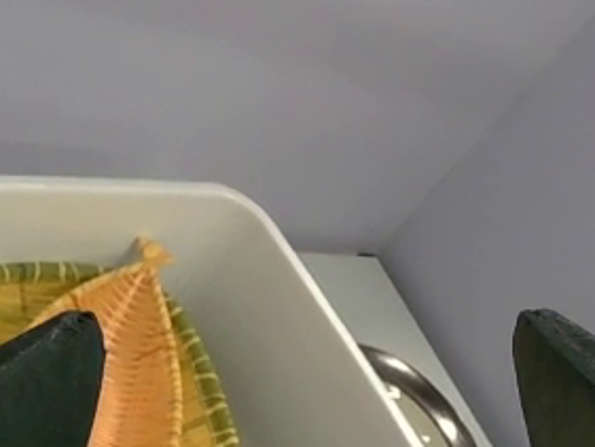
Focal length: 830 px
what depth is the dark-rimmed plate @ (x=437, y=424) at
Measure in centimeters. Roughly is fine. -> 80 cm
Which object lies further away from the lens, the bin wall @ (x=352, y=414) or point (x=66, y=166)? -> point (x=66, y=166)
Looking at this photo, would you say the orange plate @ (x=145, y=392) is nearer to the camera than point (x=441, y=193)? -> yes
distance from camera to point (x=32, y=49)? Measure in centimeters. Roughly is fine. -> 59 cm
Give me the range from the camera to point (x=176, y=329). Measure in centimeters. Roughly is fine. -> 57 cm
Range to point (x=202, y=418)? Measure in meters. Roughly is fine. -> 0.53 m
